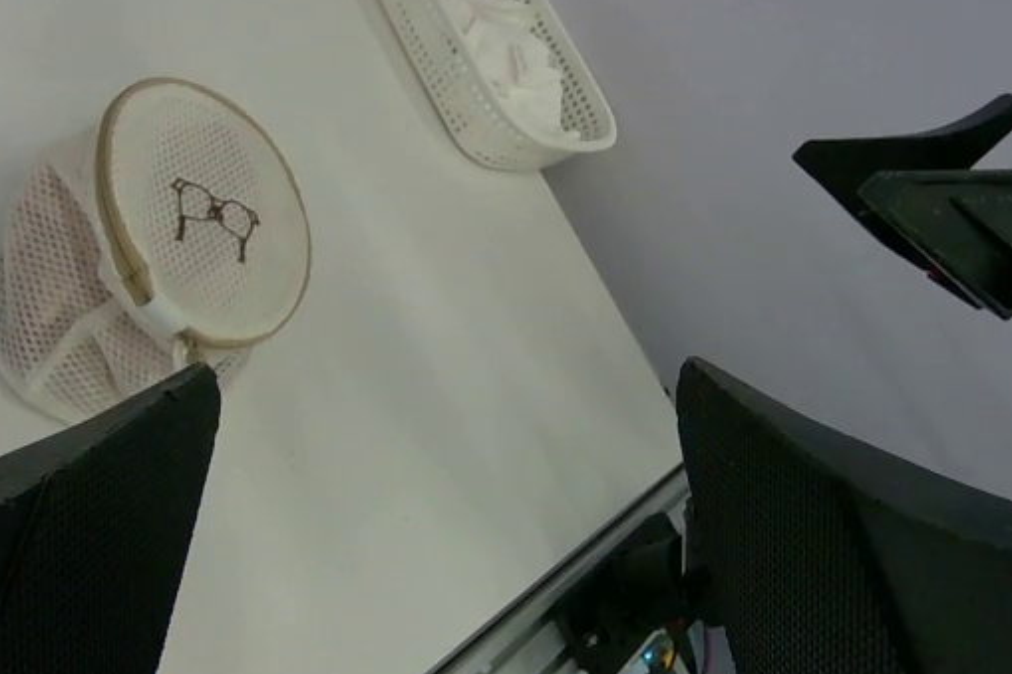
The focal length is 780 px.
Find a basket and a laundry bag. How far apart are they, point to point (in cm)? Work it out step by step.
Basket: pixel (480, 120), depth ≈ 80.7 cm
Laundry bag: pixel (156, 245), depth ≈ 40.7 cm
Gap across the image ≈ 23.7 cm
Depth gap = 80.7 - 40.7 = 40.0 cm
Distance = √(gap across the image² + depth gap²) = √(23.7² + 40.0²) = 46.5 cm
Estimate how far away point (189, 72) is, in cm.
63.0
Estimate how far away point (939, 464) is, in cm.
78.4
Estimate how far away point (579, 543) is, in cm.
67.1
